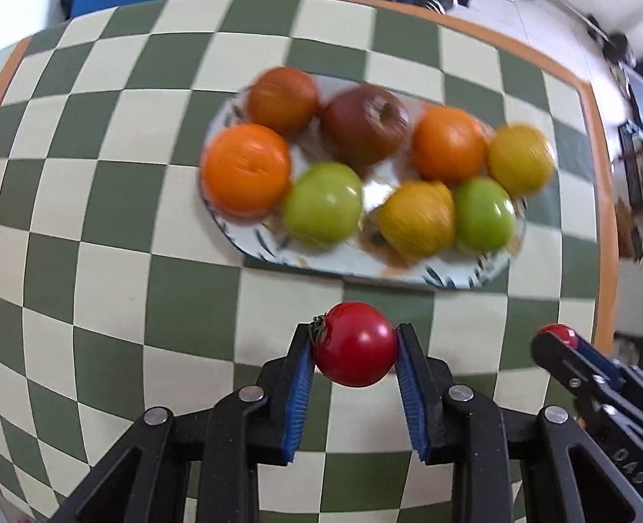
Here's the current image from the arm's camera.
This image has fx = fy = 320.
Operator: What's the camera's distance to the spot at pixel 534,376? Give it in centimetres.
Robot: Approx. 26.5 centimetres
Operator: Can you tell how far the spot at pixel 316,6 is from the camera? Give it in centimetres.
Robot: Approx. 26.4 centimetres
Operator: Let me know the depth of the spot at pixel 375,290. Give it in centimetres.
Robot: Approx. 25.3 centimetres
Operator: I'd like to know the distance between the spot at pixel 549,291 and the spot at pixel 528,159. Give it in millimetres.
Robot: Approx. 157 millimetres
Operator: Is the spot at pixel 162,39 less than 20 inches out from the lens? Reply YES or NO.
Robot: YES
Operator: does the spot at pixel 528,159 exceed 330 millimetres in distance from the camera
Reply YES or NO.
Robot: NO
